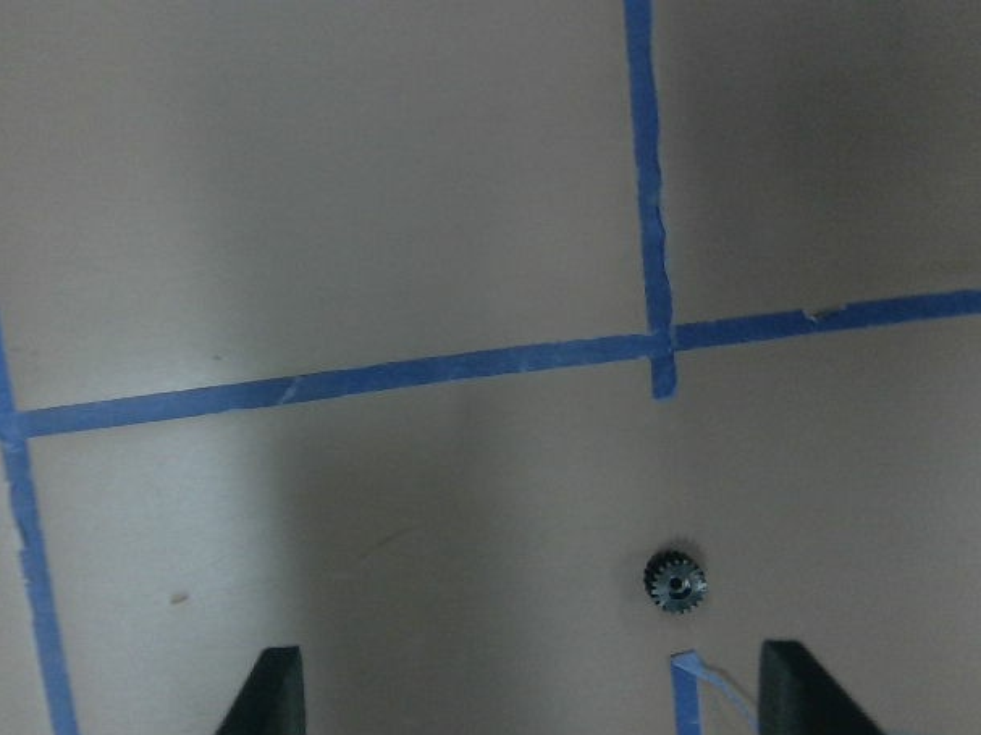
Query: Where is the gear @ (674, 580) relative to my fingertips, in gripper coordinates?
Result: right by 2.6 inches; down by 1.2 inches; forward by 5.0 inches
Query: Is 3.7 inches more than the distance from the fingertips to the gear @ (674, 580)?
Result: no
